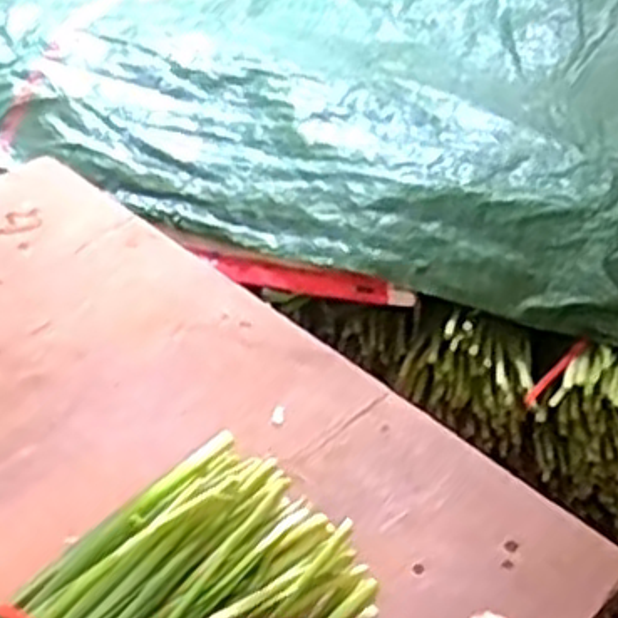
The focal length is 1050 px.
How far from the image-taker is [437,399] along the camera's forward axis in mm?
781

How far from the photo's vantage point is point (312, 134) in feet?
2.66

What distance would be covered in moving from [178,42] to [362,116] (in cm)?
17.0

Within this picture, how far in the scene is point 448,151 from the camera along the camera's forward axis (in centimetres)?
81.2

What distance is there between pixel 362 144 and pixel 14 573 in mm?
438

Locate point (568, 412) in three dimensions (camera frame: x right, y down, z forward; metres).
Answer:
(0.190, 0.076, 0.762)

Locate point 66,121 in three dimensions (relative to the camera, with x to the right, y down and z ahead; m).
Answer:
(-0.182, -0.140, 0.803)

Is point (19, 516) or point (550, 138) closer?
point (19, 516)

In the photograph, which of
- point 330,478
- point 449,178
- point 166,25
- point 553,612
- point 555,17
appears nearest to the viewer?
point 553,612

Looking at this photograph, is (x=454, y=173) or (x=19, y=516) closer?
(x=19, y=516)

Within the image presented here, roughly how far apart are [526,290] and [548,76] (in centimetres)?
29.7

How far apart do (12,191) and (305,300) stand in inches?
8.44

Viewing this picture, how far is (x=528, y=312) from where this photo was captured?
776 mm

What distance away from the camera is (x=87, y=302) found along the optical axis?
2.066 feet

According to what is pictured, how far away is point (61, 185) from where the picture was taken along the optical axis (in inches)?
28.42

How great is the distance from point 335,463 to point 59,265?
0.742ft

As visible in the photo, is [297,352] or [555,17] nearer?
[297,352]

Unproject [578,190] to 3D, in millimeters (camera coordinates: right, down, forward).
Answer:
(203, -89, 791)

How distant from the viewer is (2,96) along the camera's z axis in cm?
80.9

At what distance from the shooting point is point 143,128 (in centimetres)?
81.2

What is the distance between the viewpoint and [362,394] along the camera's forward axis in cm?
58.4

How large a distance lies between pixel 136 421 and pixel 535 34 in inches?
25.85

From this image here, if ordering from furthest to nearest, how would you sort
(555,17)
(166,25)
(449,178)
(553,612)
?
(555,17), (166,25), (449,178), (553,612)
